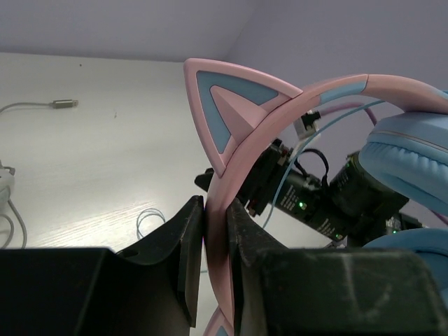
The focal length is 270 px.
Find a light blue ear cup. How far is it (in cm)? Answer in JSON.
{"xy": [404, 152], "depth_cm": 13.6}
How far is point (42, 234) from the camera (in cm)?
44.3
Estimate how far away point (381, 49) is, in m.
0.623
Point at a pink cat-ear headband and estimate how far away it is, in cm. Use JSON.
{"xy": [241, 106], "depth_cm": 12.1}
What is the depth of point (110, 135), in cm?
60.4
